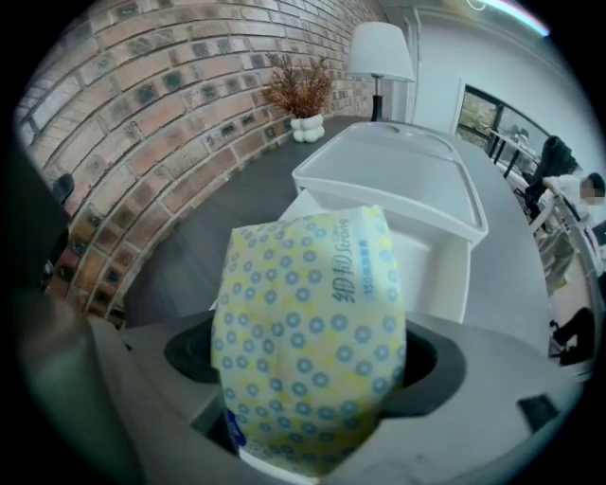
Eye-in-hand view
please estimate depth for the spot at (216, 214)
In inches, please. About 11.0 in.
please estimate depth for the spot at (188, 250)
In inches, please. About 9.1 in.
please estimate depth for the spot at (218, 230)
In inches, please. About 9.7 in.
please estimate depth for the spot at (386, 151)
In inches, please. About 6.4 in.
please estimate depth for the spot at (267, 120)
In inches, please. About 15.1 in.
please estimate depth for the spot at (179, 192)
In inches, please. About 10.8 in.
